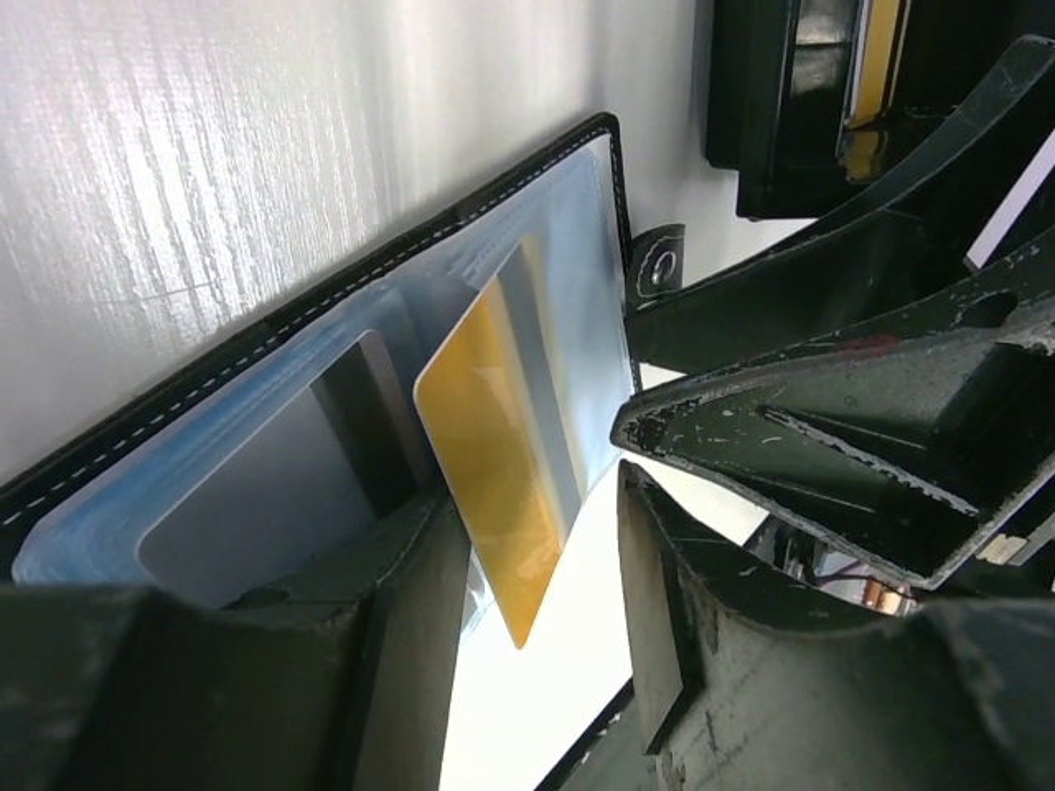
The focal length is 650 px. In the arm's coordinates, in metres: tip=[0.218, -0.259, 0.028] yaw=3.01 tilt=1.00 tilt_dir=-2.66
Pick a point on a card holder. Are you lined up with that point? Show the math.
Card holder: pixel (272, 452)
Where the gripper would land, going straight down: (519, 471)
Gap right in the image: about -0.057 m
Gap up in the image: about 0.025 m
Image right, in the arm's axes = (cos(yaw), sin(yaw)) = (cos(3.01), sin(3.01)) = (-0.991, 0.131)
Image up, in the arm's axes = (-sin(yaw), cos(yaw)) = (-0.131, -0.991)
Move = gap right * image right + gap up * image up = -0.057 * (-0.991, 0.131) + 0.025 * (-0.131, -0.991) = (0.053, -0.032) m
Target = tip + move = (0.218, -0.259) + (0.053, -0.032) = (0.271, -0.291) m
Length of the move = sqrt(0.053^2 + (-0.032)^2) = 0.062 m
Lined up (within 0.02 m)? 0.062 >= 0.02, so no
